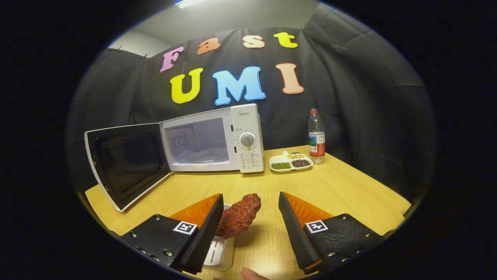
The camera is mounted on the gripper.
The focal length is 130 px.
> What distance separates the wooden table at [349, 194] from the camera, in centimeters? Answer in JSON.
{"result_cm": 18.5}
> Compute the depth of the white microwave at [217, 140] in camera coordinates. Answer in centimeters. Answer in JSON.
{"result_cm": 44.1}
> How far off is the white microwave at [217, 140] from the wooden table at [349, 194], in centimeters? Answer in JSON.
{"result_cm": 43.5}
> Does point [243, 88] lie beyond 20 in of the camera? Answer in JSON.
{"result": true}
